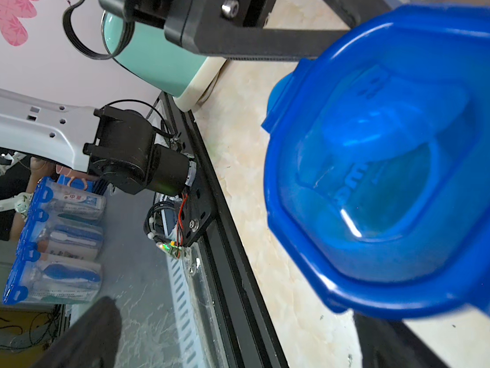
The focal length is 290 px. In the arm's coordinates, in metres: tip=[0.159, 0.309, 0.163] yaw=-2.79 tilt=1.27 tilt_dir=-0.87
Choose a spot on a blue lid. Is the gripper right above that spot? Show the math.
Blue lid: pixel (440, 192)
Spot straight below the gripper: (259, 315)
Gap right in the picture ~ 0.065 m
Gap up in the picture ~ 0.018 m
Picture right, in the arm's axes = (cos(yaw), sin(yaw)) = (cos(-2.79), sin(-2.79)) = (-0.939, -0.344)
Picture up, in the arm's axes = (-sin(yaw), cos(yaw)) = (0.344, -0.939)
Move = gap right * picture right + gap up * picture up = 0.065 * (-0.939, -0.344) + 0.018 * (0.344, -0.939) = (-0.055, -0.039) m
New position = tip + move = (0.159, 0.309) + (-0.055, -0.039) = (0.104, 0.270) m
Distance to move = sqrt((-0.055)**2 + (-0.039)**2) = 0.067 m
Lined up (within 0.02 m)? 0.067 >= 0.02, so no
